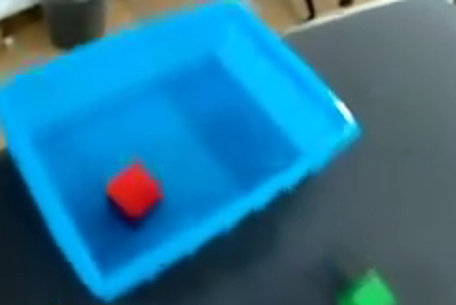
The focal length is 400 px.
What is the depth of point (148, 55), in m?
0.323
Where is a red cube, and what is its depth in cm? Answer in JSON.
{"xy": [133, 191], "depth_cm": 27.4}
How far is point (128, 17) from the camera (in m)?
1.405
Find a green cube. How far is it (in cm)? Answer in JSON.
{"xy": [367, 296], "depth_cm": 27.2}
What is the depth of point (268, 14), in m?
1.582
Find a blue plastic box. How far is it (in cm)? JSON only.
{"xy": [197, 94], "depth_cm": 36.2}
